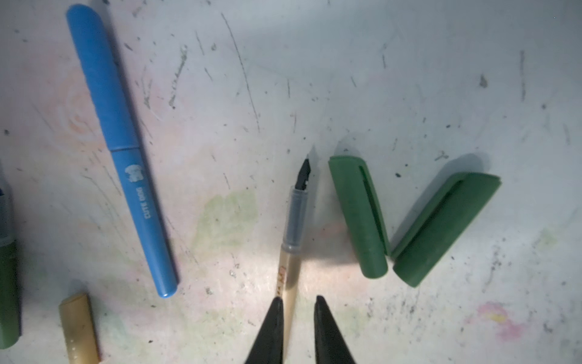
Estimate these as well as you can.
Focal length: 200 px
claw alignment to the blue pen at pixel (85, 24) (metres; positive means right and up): -0.094, +0.108
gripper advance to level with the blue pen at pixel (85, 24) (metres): 0.049
